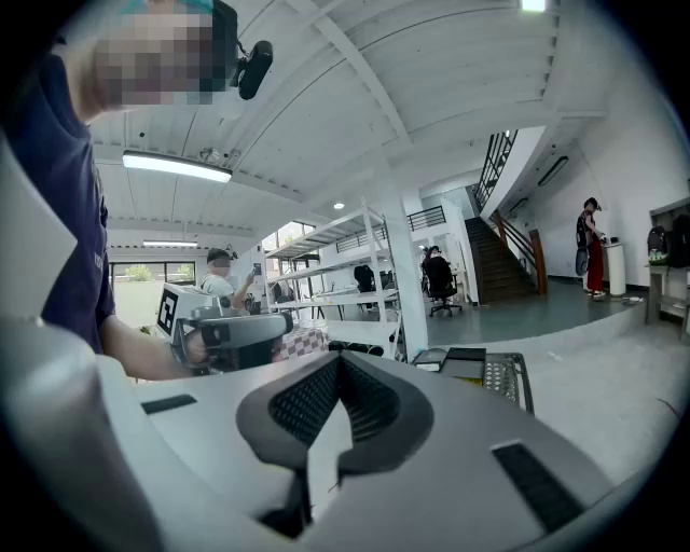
From where this photo was taken, how far away is the surface at (463,193), in metres? Digits only. -> 6.77
how far apart the surface at (463,193) and the surface at (430,221)
Use metres. Digits only. -> 2.87
Is the surface at (234,230) in excess of 2.1 m from the lens? Reply YES or NO. -> YES.
Which of the two, the surface at (415,145) or the surface at (198,331), is further from the camera? -> surface at (415,145)
